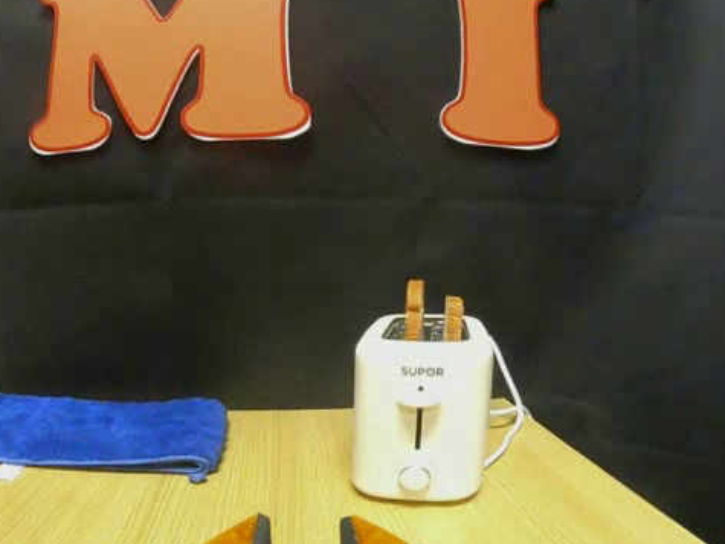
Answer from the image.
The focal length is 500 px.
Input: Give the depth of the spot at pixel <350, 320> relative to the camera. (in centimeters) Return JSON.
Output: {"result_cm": 64.4}
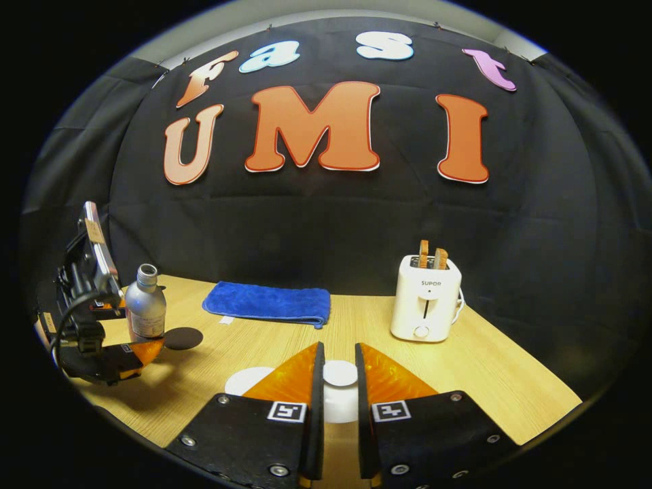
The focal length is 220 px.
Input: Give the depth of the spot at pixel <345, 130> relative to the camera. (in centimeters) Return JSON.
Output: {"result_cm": 51.4}
